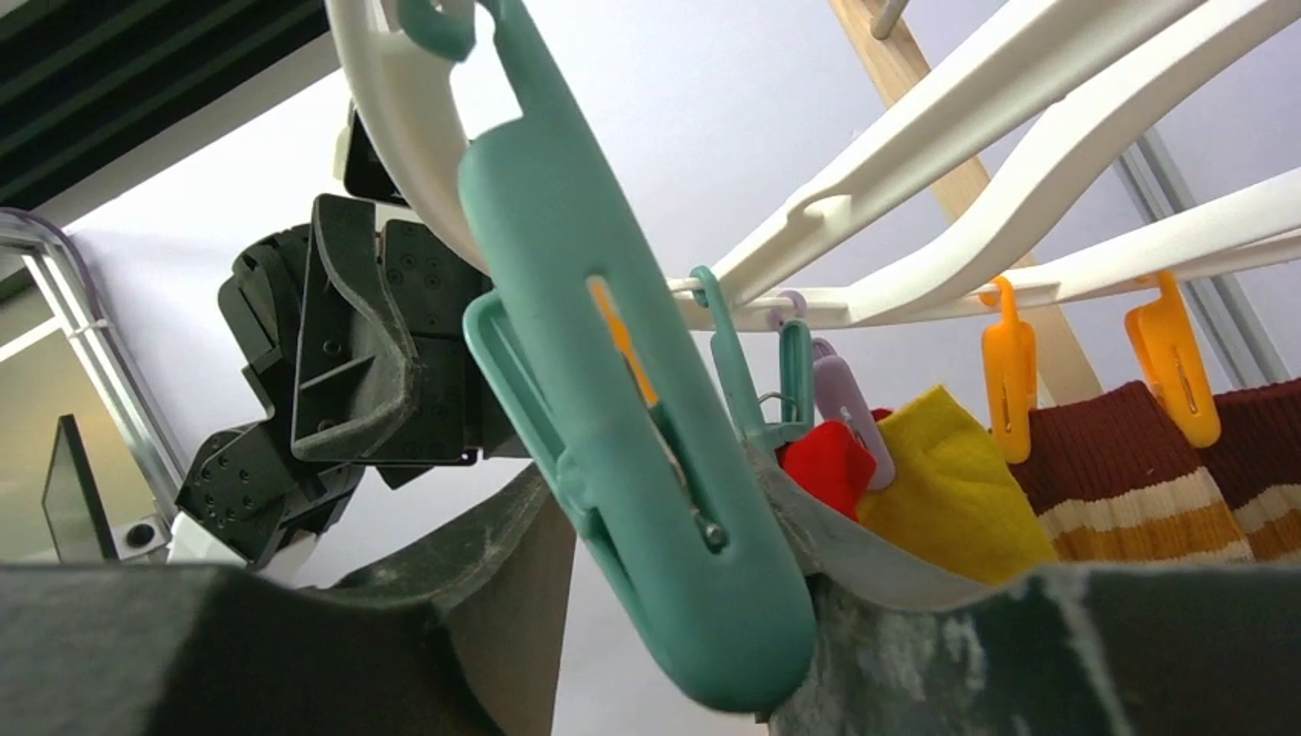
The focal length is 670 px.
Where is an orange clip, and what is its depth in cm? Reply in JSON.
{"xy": [1159, 325], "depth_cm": 22.9}
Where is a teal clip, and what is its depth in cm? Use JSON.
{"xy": [689, 548], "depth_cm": 7.0}
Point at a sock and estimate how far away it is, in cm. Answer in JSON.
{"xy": [1122, 491], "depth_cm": 22.9}
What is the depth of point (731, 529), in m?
0.072
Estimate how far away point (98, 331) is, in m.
0.705
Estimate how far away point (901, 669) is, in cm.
5.0
